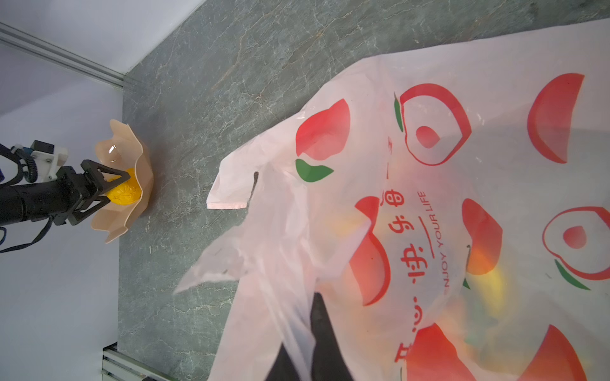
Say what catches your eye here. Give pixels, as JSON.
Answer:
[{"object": "bag", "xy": [429, 197]}]

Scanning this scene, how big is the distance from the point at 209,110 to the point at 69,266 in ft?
1.71

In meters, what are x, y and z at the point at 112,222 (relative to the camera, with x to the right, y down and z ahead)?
(-0.435, 0.074, 0.485)

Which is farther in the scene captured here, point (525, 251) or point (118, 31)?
point (118, 31)

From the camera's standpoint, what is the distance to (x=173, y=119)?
0.47 meters

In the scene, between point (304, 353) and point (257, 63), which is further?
point (257, 63)

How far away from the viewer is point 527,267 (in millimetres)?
168

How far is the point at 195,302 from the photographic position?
15.15 inches

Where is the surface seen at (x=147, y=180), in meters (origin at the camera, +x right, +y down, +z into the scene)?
(-0.335, -0.013, 0.455)

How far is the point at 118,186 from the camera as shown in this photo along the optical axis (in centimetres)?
45.5

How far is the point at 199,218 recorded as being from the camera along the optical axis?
0.40 meters

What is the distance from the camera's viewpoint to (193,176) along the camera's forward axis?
415 mm

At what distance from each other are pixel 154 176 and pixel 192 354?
352 millimetres

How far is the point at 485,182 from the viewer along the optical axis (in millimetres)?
188

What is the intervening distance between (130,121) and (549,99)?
0.79 metres

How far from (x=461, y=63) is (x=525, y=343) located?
0.23 meters

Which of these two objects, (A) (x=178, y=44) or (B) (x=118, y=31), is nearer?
(A) (x=178, y=44)

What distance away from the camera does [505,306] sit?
168 mm
